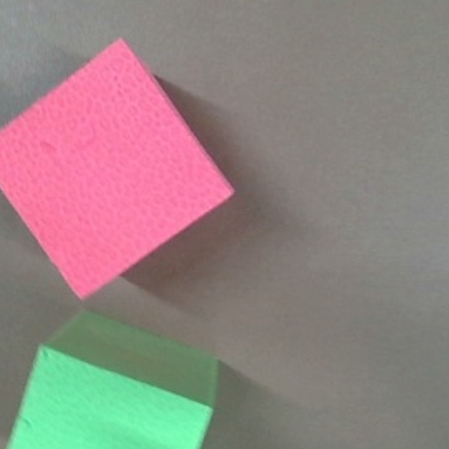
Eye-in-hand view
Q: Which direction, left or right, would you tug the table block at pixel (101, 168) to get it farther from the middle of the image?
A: left
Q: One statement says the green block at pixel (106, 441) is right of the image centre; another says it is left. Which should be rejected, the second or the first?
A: the first
